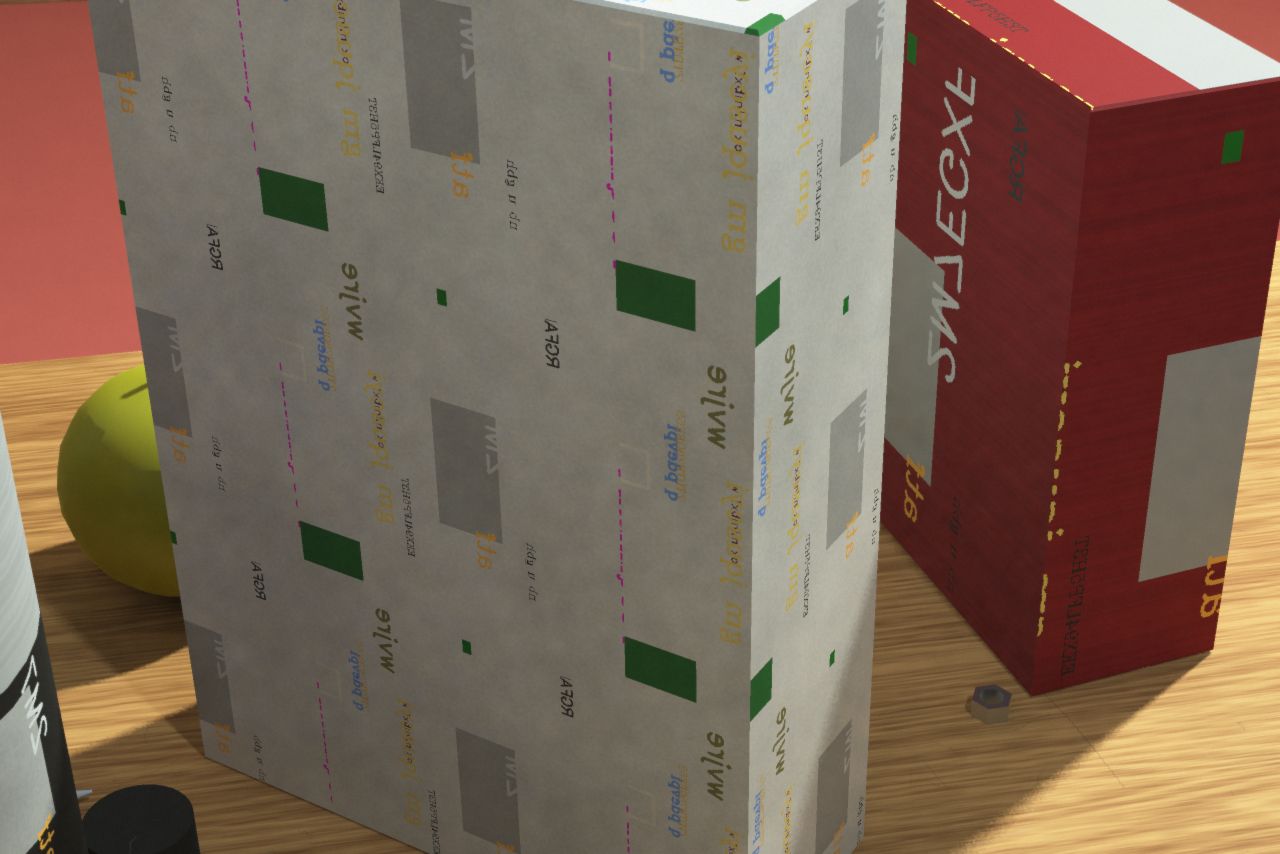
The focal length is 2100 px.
the surface at (909, 422) camera depth: 23.5 in
the nut located at (991, 704) camera depth: 21.5 in
the surface at (626, 656) camera depth: 17.3 in
